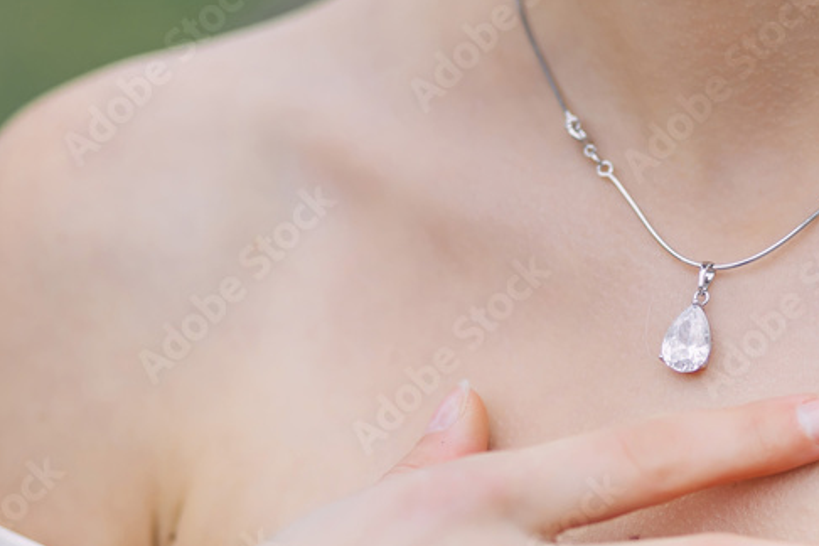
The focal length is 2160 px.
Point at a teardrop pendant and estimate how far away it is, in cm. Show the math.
Location: (690, 331)
Edge pixels: (678, 373), (710, 263)
Size in pixels = sqrt((710 - 678)^2 + (373 - 263)^2) = 115 px
Real size: about 2.1 cm
Distance = focal length * real size / size in pixels = 2160 * 2.1 / 115 = 39.4 cm
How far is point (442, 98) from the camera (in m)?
0.447
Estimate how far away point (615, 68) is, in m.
0.429
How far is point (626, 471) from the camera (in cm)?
36.4
